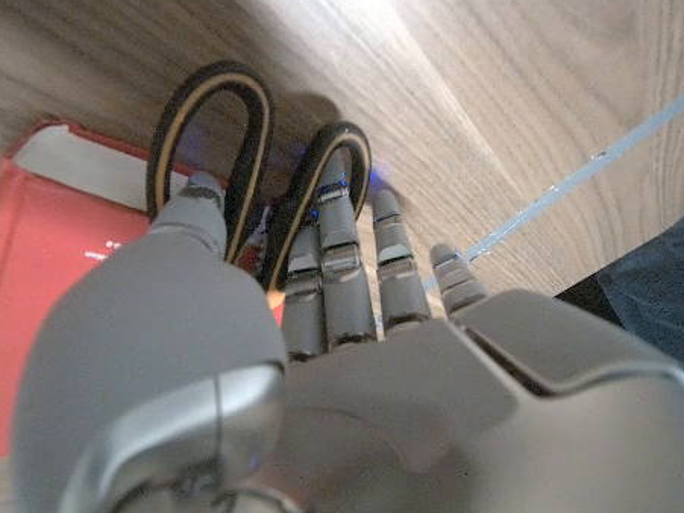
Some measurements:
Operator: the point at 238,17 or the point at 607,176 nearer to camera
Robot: the point at 238,17
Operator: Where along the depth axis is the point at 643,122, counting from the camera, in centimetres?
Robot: 23 centimeters
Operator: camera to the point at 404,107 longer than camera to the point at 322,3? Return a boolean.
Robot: true
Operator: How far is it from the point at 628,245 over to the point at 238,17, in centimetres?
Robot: 40 centimeters
